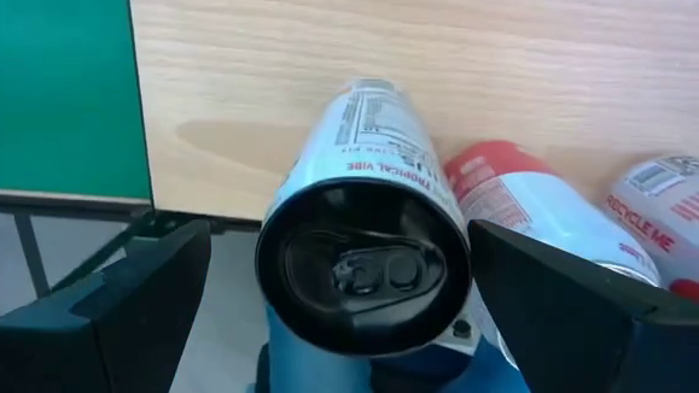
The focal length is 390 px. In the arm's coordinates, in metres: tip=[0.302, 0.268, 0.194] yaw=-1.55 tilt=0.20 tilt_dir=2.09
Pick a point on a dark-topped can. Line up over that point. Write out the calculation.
Dark-topped can: at (367, 248)
Where the gripper would land: (350, 243)
Gap right in the picture ≈ 0.005 m
Gap up in the picture ≈ 0.005 m
Picture right, in the arm's axes = (cos(yaw), sin(yaw)) = (cos(-1.55), sin(-1.55)) = (0.021, -1.000)
Picture up, in the arm's axes = (-sin(yaw), cos(yaw)) = (1.000, 0.021)
Move = gap right × picture right + gap up × picture up = 0.005 × (0.021, -1.000) + 0.005 × (1.000, 0.021) = (0.005, -0.005) m
Target = tip + move = (0.302, 0.268) + (0.005, -0.005) = (0.307, 0.263) m
Length of the move = √(0.005² + (-0.005)²) = 0.007 m
Lined up already (within 0.02 m)? 0.007 < 0.02, so yes
